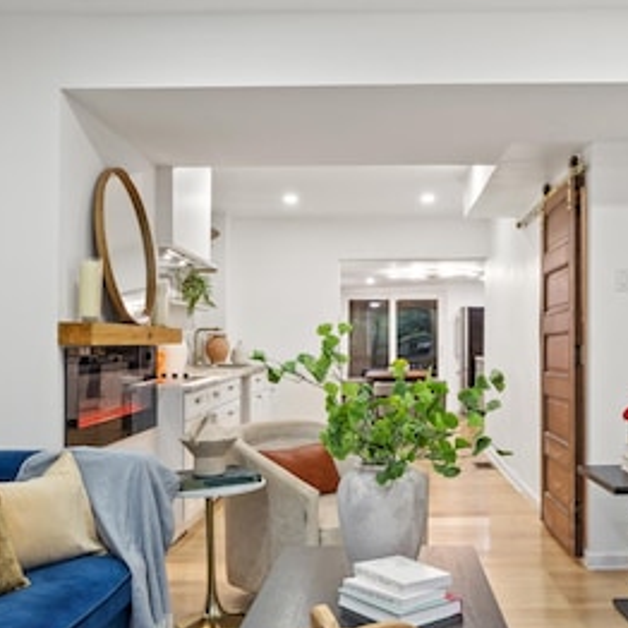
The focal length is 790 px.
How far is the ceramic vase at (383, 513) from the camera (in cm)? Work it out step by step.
Endpoints: (361, 464), (361, 561)
Actual size ≈ 26.1 cm
Size in the image = 561 − 464 = 97 px
Depth = focal length × actual size / size in the image = 790 × 26.1 / 97 = 212.6 cm
